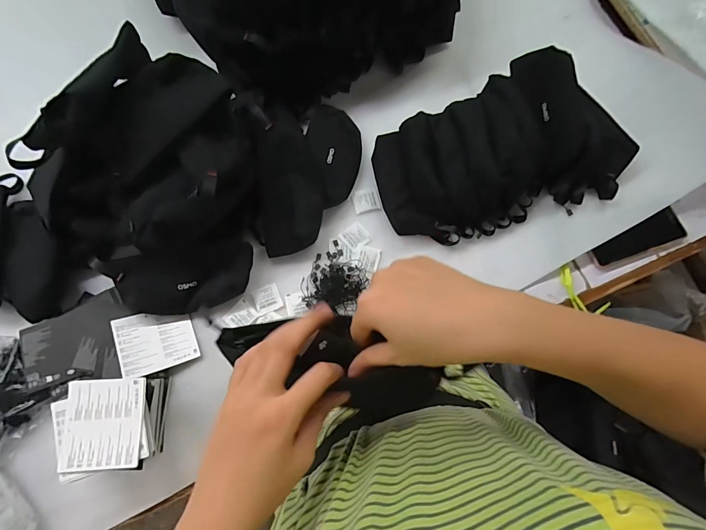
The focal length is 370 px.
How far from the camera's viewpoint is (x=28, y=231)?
0.541m

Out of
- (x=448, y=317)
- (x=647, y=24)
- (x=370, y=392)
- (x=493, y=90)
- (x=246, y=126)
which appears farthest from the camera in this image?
(x=647, y=24)

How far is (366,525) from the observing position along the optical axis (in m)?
0.222

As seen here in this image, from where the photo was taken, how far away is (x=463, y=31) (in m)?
0.691

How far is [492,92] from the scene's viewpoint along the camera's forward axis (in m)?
0.581

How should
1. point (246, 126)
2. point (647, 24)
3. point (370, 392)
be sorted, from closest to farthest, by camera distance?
point (370, 392) < point (246, 126) < point (647, 24)

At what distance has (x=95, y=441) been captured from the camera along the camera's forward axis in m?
0.435

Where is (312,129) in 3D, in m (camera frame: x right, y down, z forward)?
(-0.067, -0.224, 0.611)

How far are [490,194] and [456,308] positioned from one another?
37.0 cm

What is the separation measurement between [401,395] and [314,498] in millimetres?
184

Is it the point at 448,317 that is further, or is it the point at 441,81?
the point at 441,81

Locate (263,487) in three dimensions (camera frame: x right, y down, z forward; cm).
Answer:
(-5.7, 14.3, 23.7)

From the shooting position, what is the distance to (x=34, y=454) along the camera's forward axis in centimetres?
50.3

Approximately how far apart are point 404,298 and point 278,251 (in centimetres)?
35.4

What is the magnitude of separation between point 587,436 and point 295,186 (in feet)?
2.440

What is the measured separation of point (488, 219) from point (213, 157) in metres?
0.419

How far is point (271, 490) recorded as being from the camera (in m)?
0.240

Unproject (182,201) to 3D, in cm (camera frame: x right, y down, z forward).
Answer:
(-21.9, -8.1, 47.4)

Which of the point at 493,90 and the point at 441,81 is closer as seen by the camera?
the point at 493,90

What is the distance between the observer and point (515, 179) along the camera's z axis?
549mm

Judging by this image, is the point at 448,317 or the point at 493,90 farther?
the point at 493,90

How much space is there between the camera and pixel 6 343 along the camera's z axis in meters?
0.522

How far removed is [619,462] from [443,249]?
0.589 metres
